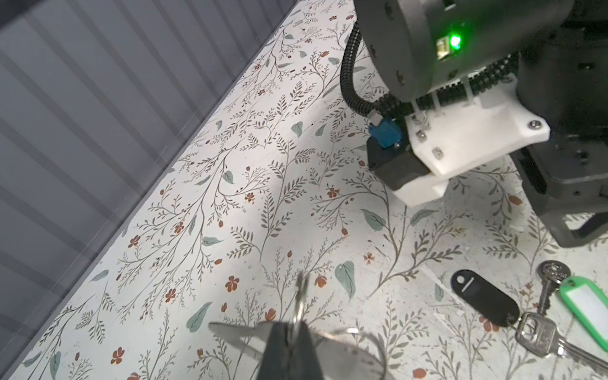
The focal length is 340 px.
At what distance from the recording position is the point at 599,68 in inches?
5.64

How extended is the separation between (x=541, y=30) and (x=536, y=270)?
205 mm

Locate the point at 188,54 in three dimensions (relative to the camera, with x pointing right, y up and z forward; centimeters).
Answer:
(-21.2, 23.3, 58.5)

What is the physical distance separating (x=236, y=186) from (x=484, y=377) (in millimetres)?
322

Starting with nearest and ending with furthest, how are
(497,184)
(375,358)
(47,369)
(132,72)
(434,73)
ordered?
(434,73)
(375,358)
(497,184)
(47,369)
(132,72)

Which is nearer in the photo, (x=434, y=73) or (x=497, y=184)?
(x=434, y=73)

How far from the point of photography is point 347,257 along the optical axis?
33.4 centimetres

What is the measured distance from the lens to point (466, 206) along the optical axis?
31.7 centimetres

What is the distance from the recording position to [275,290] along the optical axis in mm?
344

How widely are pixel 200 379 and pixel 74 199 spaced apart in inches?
12.62

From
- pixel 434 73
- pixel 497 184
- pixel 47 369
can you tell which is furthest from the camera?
pixel 47 369

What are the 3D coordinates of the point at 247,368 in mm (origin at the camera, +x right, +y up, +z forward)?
(-50, -143, 310)

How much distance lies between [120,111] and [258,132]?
222 millimetres

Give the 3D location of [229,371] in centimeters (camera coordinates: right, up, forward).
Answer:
(-6.7, -14.8, 31.6)

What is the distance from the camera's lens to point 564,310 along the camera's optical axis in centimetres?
24.9

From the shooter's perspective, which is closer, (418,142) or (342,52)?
(418,142)

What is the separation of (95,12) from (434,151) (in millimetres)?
504

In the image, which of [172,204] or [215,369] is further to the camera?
[172,204]

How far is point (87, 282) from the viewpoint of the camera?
0.462 metres

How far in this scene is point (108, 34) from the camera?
469 mm

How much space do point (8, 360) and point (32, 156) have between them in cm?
25.0

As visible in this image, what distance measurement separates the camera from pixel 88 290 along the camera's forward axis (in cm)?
44.9

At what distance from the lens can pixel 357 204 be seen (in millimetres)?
366
